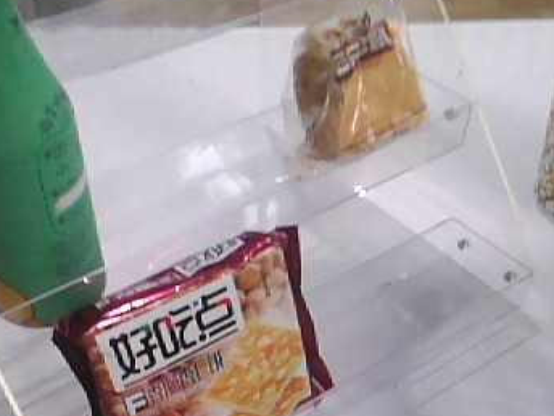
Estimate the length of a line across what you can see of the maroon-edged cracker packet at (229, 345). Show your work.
Physical size ≈ 13.6 cm
Edge pixels: (92, 408), (306, 310)
Size in pixels = √((306 − 92)² + (408 − 310)²) = 235 px
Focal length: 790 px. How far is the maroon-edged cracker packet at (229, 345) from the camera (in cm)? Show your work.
Distance = focal length × physical size / size in pixels = 790 × 13.6 / 235 = 45.7 cm
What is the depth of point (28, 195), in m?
0.361
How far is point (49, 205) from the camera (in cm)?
36.9
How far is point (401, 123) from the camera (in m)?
0.509
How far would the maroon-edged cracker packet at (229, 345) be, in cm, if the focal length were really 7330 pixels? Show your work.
Distance = focal length × physical size / size in pixels = 7330 × 13.6 / 235 = 424.2 cm
